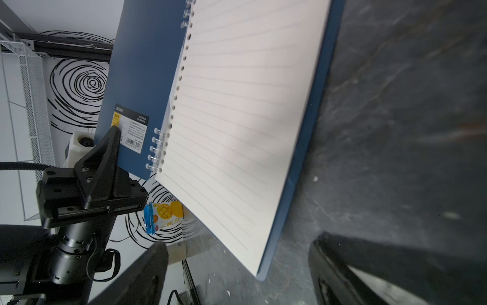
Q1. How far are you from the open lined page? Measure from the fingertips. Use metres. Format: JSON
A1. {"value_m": 0.079}

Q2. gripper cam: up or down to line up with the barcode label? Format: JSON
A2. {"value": "up"}

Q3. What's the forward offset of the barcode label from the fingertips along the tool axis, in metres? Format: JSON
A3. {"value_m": 0.125}

